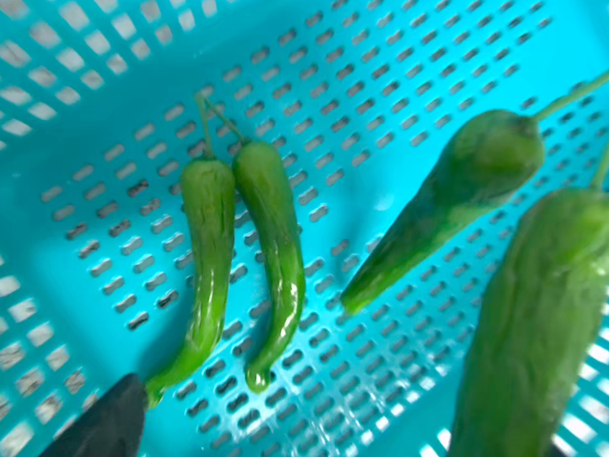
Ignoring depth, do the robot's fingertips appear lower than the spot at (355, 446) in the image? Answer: No
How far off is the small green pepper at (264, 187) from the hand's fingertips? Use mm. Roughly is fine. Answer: About 75 millimeters
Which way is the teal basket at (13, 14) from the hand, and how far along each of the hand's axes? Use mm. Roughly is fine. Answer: 82 millimeters left, 84 millimeters up, 52 millimeters forward
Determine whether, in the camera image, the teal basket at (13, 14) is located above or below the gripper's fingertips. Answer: Above
